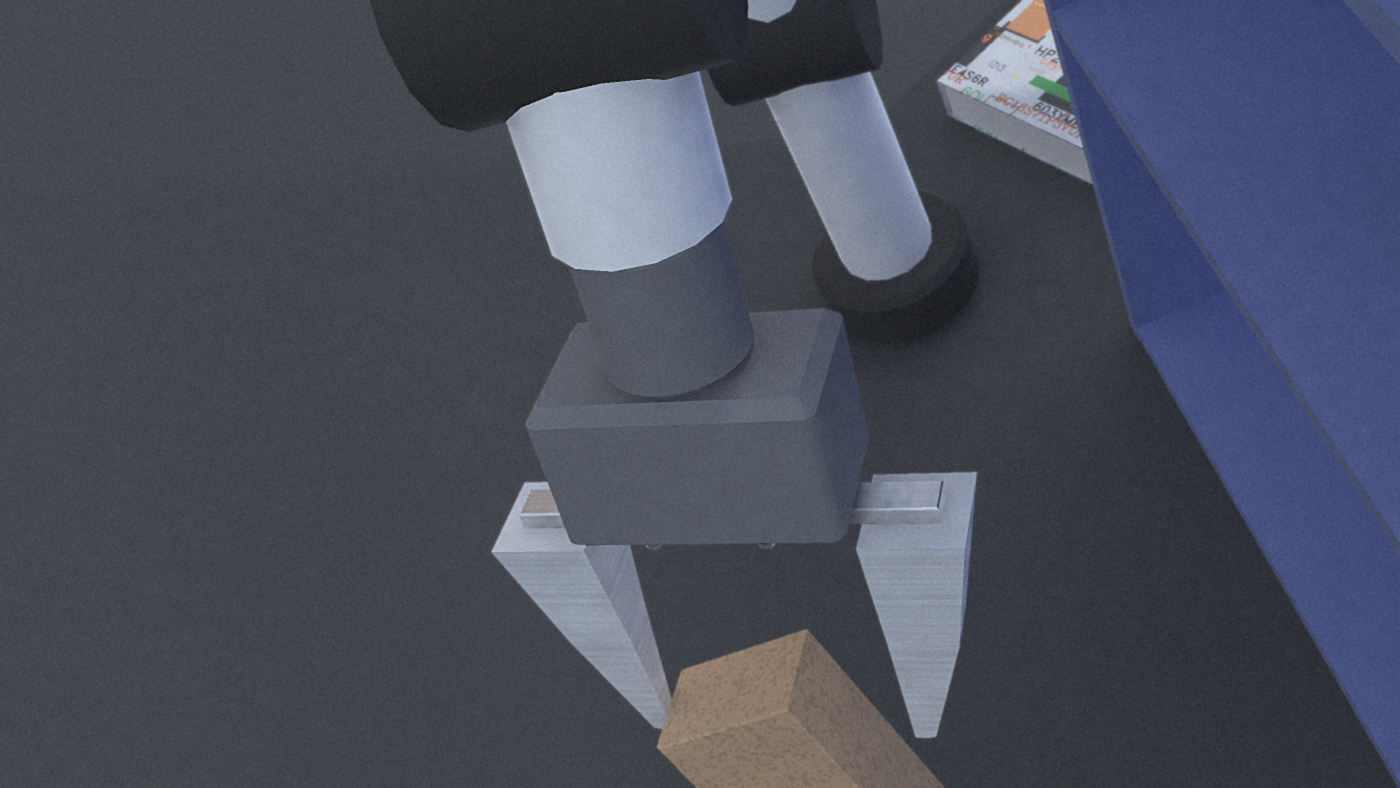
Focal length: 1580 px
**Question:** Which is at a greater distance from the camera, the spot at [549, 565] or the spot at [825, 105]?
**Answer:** The spot at [825, 105]

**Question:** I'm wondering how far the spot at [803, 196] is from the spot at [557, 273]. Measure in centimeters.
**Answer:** 15.7cm

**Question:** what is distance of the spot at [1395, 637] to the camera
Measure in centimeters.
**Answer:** 62.9cm

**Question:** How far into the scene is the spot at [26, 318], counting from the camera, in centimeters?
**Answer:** 114.0cm

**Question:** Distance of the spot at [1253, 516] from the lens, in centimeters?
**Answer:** 68.2cm

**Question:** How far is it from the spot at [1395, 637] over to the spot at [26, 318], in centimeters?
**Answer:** 93.1cm

